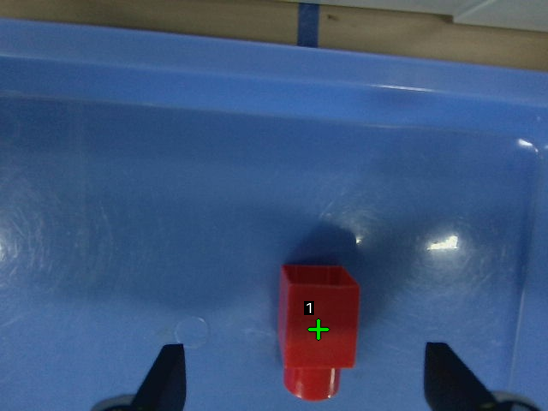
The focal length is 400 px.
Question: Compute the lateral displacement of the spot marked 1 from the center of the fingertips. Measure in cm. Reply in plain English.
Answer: The lateral shift required before the jaws line up with the spot marked 1 is 0.6 cm to the right.

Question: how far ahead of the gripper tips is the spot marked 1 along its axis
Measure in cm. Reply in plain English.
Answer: The spot marked 1 lies ahead of the gripper tips, along the gripper axis, by 1.0 cm.

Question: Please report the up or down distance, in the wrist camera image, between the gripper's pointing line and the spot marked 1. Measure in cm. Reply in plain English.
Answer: In the wrist view, the vertical jog that puts the tool tip in line with the spot marked 1 is 0.4 cm up.

